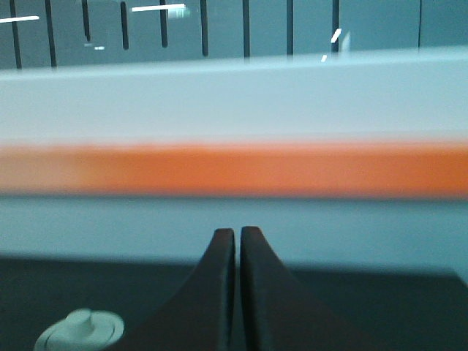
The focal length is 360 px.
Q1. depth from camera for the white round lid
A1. ~33.5 cm.

